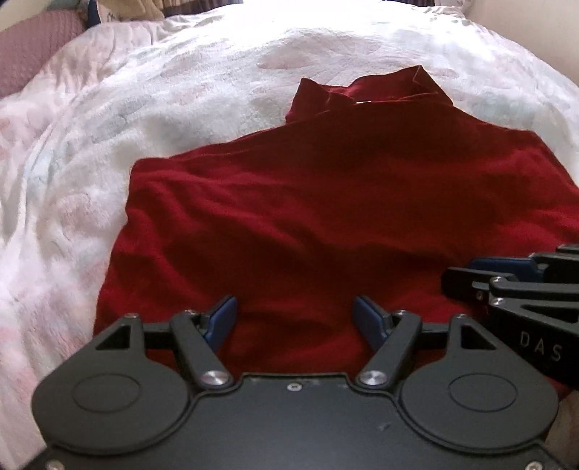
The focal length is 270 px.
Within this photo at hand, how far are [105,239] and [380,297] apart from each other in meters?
0.231

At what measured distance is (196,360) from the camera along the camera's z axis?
0.068 m

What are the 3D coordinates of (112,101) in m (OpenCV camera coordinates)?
(-0.362, -0.270, 0.402)

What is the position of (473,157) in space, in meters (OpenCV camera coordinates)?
(0.173, -0.076, 0.210)

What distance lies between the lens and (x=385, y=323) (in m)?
0.100

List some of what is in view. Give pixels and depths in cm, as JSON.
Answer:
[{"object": "red shirt", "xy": [326, 217], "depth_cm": 18.5}]

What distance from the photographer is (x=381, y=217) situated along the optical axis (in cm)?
18.0

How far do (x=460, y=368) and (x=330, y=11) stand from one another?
1.072 metres

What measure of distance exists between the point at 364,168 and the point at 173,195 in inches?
6.35

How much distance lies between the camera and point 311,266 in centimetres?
16.5

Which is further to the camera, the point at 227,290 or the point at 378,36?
the point at 378,36

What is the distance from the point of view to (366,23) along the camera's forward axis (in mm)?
584

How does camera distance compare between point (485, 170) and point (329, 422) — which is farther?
point (485, 170)

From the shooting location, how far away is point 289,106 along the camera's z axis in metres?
0.298

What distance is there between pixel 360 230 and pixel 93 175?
322 mm

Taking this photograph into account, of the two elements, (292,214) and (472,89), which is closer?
(292,214)

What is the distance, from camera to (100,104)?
413mm

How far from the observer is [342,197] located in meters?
0.195
